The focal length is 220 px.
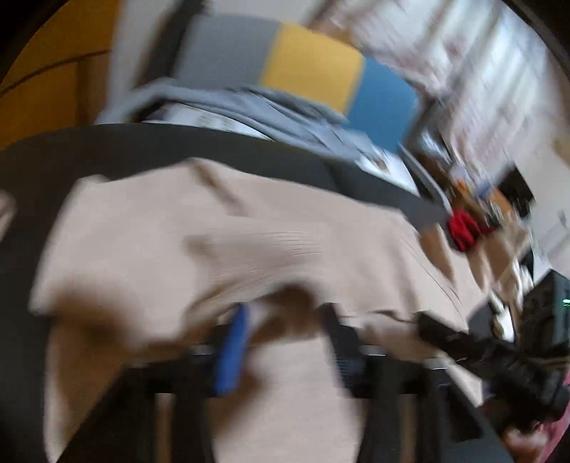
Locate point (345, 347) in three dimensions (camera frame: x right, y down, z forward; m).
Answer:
(0.025, 0.040, 0.079)

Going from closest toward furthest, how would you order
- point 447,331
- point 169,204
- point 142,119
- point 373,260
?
point 447,331, point 169,204, point 373,260, point 142,119

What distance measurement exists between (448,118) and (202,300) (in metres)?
1.48

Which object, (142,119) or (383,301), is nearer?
(383,301)

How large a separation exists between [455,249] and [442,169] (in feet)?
3.13

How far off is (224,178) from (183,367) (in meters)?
0.21

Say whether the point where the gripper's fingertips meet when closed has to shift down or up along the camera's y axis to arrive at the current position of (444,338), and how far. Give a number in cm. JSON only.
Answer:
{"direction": "down", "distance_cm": 3.8}

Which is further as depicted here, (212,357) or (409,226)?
(409,226)

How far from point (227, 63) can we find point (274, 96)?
0.25 m

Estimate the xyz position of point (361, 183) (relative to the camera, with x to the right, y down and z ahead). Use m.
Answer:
(0.148, -0.124, 0.388)

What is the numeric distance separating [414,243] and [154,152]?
0.41 meters

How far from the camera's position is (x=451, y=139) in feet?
3.01

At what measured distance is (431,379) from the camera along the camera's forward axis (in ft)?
0.18

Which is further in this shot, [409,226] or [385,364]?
[409,226]

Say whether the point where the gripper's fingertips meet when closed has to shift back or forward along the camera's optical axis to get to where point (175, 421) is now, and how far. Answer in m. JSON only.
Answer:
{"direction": "back", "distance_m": 0.090}

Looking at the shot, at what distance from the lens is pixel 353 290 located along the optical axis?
0.20 metres

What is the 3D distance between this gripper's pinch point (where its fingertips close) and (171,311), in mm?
79

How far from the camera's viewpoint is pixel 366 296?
200 mm

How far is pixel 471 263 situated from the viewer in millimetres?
387

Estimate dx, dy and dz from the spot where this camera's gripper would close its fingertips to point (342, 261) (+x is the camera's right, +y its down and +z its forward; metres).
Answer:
(0.058, -0.022, 0.083)

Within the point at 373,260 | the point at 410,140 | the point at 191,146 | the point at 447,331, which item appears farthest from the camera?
the point at 410,140

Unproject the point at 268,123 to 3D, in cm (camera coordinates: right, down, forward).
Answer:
(-4.8, -38.8, 60.0)

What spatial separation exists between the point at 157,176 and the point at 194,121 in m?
0.42

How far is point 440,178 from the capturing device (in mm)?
1009

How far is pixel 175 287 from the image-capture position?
14.4 cm

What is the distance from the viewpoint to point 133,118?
43.0 cm

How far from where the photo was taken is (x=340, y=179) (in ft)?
1.20
